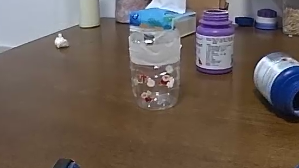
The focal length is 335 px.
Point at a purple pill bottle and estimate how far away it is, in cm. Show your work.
Pixel: (214, 40)
Endpoints: (215, 9), (215, 74)
Size in the image = 74 − 9 = 65 px
Physical size ≈ 10.5 cm
Depth = focal length × physical size / size in the image = 335 × 10.5 / 65 = 54.1 cm
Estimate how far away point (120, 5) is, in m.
0.945
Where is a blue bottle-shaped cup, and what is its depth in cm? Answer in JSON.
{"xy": [287, 85], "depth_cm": 37.2}
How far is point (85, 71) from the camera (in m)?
0.559
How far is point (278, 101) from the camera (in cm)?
38.3
